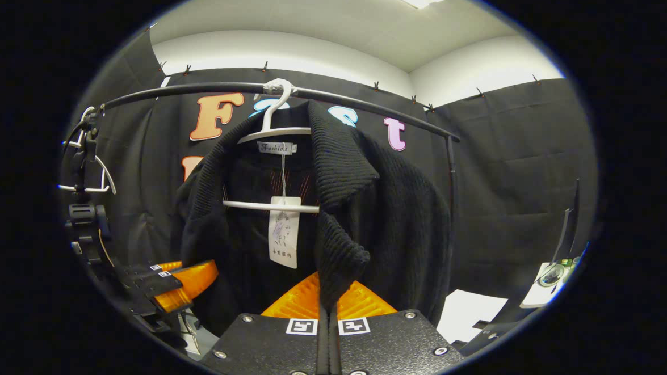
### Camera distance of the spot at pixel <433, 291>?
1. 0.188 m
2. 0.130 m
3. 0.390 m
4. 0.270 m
2

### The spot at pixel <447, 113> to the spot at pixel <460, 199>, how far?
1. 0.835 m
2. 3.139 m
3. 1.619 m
1

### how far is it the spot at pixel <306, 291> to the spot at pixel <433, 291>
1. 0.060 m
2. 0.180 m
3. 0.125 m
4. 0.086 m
3

